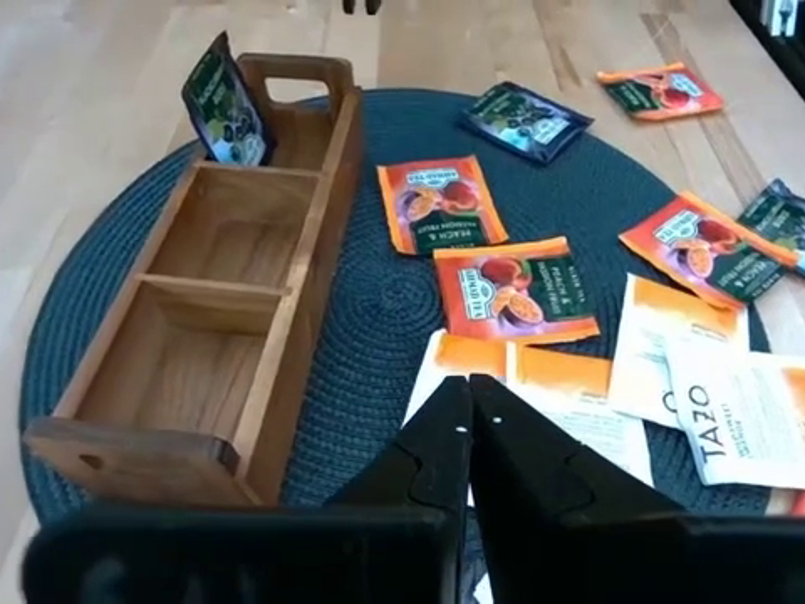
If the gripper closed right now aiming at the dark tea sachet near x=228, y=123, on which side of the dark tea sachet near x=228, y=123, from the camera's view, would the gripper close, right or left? Right.
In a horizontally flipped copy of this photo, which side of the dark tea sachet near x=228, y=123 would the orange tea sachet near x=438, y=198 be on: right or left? Left.
